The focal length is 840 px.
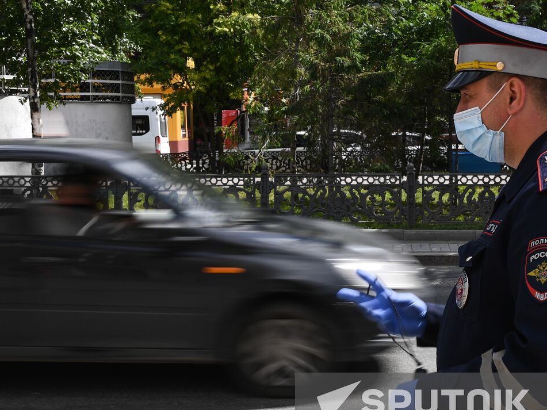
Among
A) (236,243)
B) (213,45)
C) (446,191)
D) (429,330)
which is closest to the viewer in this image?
(429,330)

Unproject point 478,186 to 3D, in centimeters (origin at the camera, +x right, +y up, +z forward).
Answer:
(324, 30, 1332)

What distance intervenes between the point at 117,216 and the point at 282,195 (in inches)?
321

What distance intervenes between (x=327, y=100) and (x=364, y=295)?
14749 millimetres

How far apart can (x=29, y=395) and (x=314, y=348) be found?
2.03 metres

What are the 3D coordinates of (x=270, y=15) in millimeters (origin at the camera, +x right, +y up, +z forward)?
(-64, 4177, 18609)

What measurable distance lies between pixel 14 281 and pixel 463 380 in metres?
4.17

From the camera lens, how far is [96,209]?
5.58 m

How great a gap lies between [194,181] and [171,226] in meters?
0.33

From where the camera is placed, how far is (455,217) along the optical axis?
13.4 meters

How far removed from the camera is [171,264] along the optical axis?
5.44 meters

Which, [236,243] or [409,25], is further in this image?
[409,25]

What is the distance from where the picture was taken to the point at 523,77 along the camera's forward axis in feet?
6.41

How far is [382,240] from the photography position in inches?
259

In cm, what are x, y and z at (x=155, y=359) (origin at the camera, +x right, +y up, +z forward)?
(-78, -102, 554)

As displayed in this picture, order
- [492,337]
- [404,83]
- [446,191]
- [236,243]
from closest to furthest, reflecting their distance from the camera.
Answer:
1. [492,337]
2. [236,243]
3. [446,191]
4. [404,83]

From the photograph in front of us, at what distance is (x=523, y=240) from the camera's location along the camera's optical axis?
70.1 inches

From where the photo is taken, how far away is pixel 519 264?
1.78 metres

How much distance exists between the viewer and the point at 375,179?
44.6ft

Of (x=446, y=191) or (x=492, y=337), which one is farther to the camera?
(x=446, y=191)

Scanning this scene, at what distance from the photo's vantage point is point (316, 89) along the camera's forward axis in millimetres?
16826

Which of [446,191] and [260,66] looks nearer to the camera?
[446,191]

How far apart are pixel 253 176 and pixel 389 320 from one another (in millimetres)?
11412
